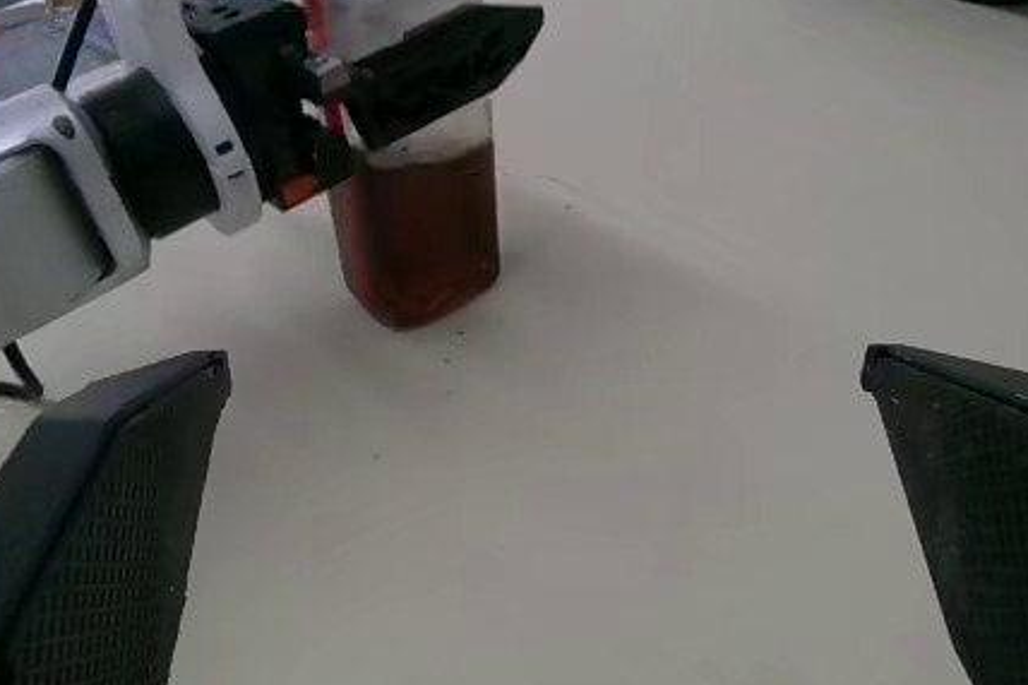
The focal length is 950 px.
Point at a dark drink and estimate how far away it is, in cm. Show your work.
Position in the image: (414, 224)
Opposite edges: (338, 253), (495, 226)
Span in the image = √((495 − 338)² + (253 − 226)²) = 159 px
Real span ≈ 6.2 cm
Depth = focal length × real span / span in the image = 950 × 6.2 / 159 = 37.0 cm
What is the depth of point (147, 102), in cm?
28.4
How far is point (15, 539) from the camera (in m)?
0.063
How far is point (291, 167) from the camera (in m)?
0.308
